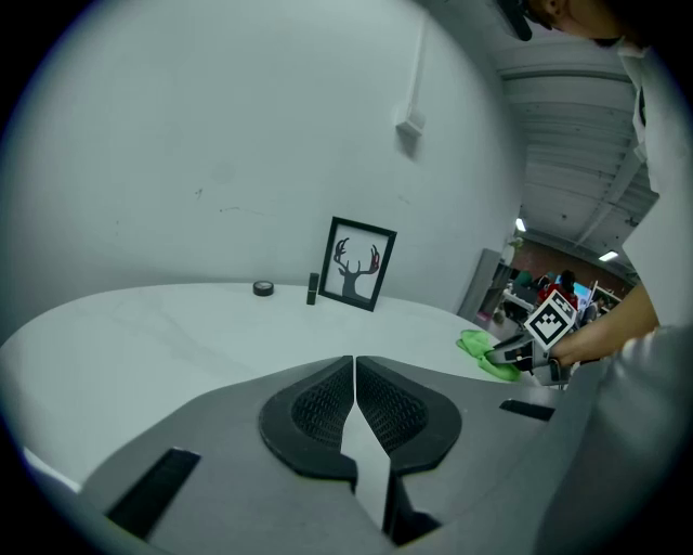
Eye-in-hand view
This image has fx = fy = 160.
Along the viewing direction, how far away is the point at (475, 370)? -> 10.4 inches
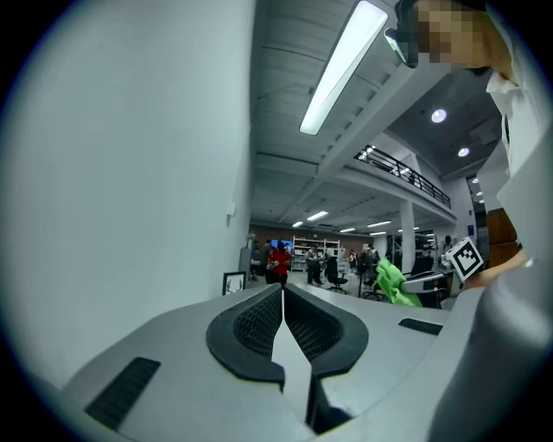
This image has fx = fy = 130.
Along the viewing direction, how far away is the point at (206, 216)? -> 21.6 inches
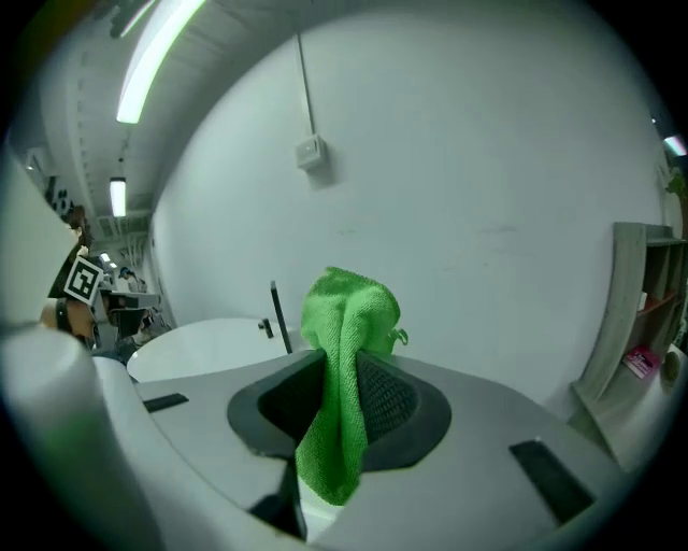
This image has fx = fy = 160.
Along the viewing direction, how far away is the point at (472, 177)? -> 12.7 inches
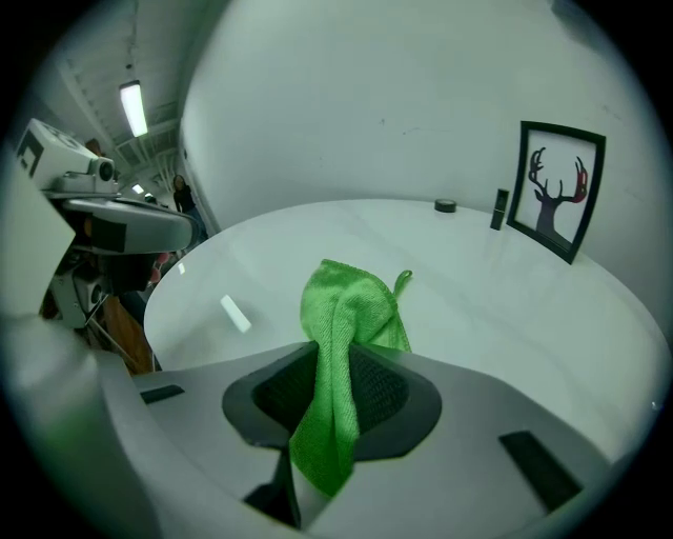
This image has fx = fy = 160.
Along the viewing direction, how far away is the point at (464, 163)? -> 10.7 inches
